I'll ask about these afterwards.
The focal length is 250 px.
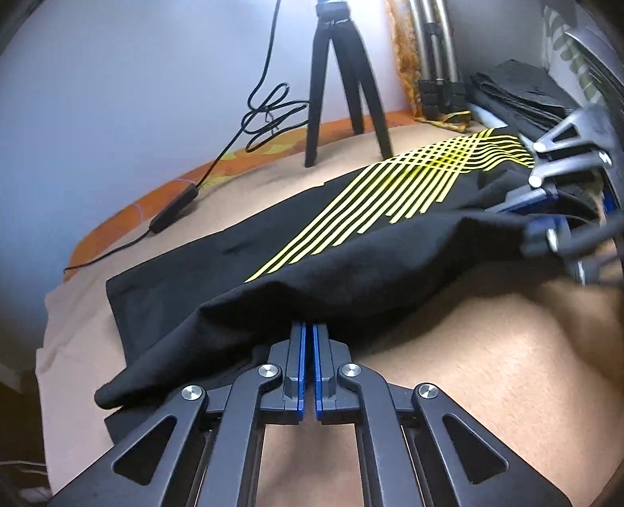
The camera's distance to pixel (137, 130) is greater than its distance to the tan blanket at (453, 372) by 13 cm.
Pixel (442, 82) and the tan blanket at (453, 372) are 36 cm apart.
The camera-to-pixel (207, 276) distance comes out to 16 cm.
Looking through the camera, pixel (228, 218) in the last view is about 22 cm away.
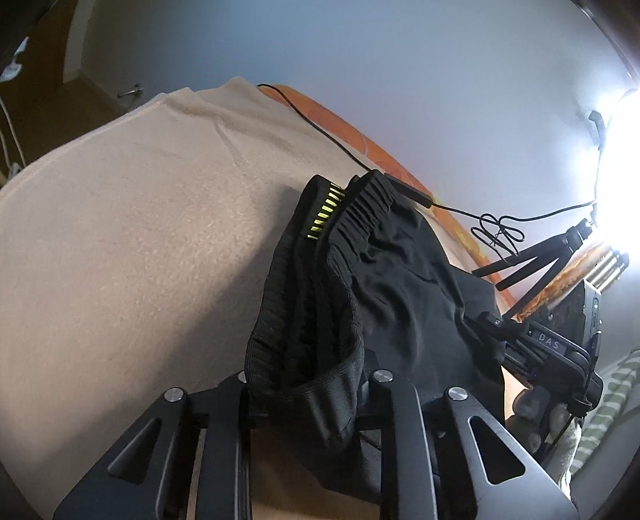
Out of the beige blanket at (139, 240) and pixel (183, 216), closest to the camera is the beige blanket at (139, 240).
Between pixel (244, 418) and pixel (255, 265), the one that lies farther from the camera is pixel (255, 265).
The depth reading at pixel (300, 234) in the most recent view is 14 cm.
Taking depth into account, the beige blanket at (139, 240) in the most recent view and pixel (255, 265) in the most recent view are 7 cm apart.
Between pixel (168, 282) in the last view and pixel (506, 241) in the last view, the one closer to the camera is pixel (168, 282) in the last view.
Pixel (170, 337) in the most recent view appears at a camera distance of 9 cm.
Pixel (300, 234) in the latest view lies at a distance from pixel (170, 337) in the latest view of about 9 cm.
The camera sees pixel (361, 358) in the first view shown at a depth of 12 cm.
